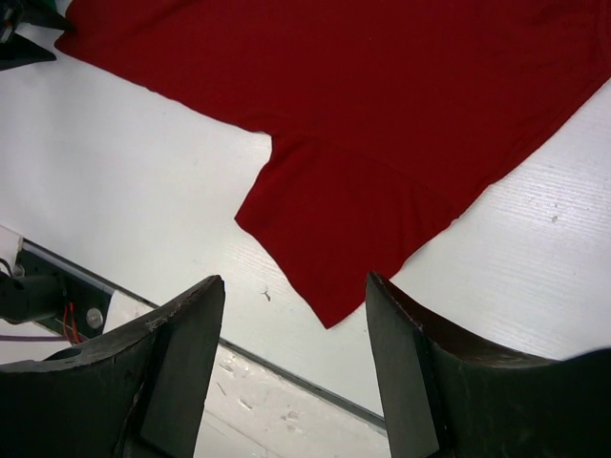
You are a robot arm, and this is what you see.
| fingertip-to-red cloth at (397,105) distance | 10.2 in |
